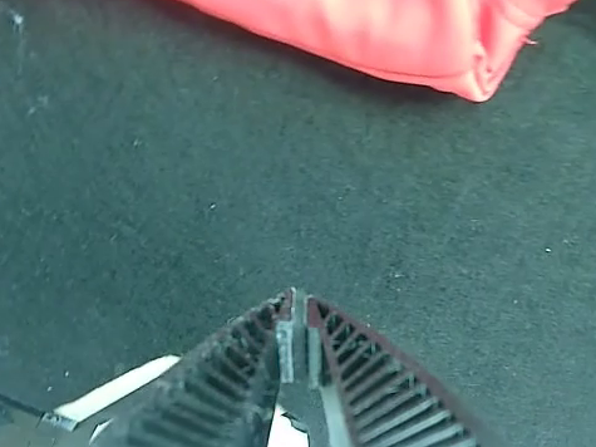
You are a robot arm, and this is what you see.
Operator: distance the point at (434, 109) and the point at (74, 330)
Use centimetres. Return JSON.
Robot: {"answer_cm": 19.0}
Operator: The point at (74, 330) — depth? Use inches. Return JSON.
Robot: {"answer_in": 10.6}
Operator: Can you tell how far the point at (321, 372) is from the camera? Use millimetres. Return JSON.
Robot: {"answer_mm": 116}
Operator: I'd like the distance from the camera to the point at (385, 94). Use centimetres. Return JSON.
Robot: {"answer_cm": 23.8}
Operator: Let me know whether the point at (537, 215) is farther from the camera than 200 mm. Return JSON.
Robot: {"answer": true}
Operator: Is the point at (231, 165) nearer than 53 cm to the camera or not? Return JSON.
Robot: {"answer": true}
